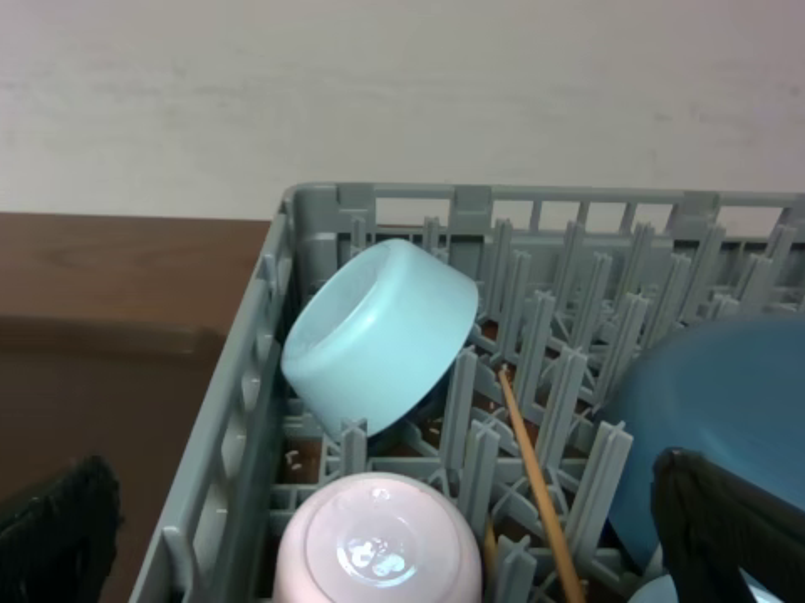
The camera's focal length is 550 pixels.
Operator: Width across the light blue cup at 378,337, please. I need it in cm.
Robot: About 10.1 centimetres.
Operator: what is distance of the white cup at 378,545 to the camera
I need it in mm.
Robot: 150 millimetres or so.
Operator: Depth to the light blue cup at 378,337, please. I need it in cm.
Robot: About 25.0 centimetres.
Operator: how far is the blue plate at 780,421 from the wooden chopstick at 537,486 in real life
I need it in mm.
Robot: approx 111 millimetres
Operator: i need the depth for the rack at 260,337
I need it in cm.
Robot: The rack at 260,337 sits about 28.1 centimetres away.
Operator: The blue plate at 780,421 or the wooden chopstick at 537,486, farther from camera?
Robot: The wooden chopstick lies farther out.
